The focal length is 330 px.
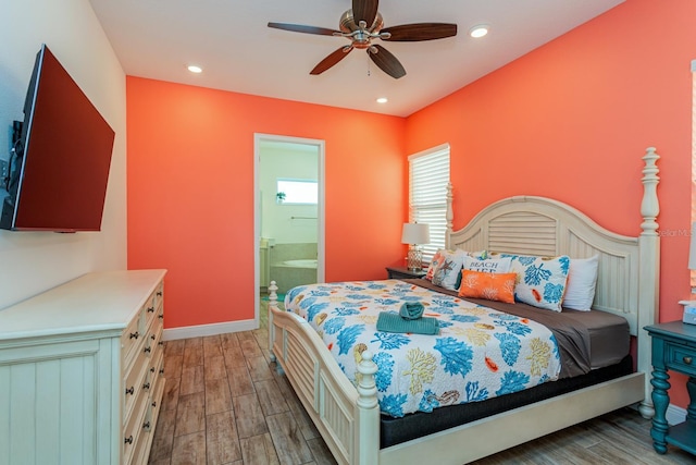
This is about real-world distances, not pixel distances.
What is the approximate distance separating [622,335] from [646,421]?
563 mm

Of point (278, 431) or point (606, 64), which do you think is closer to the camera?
point (278, 431)

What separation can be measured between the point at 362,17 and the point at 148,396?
8.23 feet

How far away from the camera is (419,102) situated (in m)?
4.25

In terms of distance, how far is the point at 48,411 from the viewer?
117 centimetres

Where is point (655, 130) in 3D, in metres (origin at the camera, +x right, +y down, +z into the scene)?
(2.02, -0.67, 2.19)

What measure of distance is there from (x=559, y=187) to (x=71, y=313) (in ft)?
10.8

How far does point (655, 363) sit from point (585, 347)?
35 centimetres

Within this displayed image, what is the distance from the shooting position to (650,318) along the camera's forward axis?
2141 mm

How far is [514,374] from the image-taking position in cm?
172

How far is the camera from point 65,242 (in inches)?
80.6

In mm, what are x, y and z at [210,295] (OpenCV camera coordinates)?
(-1588, 728, 3846)

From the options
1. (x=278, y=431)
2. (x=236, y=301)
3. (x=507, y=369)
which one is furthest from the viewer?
(x=236, y=301)

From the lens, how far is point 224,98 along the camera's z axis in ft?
12.7

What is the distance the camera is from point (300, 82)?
3648 millimetres

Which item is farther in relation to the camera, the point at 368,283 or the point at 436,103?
the point at 436,103

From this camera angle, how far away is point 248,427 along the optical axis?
212 cm

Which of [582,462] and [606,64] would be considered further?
[606,64]

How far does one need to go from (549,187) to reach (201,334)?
3.84 m

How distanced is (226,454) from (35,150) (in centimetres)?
175

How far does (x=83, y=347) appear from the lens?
47.0 inches

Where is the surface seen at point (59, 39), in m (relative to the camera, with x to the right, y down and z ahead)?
(-1.66, -1.11, 1.92)

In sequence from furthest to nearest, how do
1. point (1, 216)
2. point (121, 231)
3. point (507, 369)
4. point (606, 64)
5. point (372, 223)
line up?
point (372, 223) > point (121, 231) > point (606, 64) > point (507, 369) > point (1, 216)
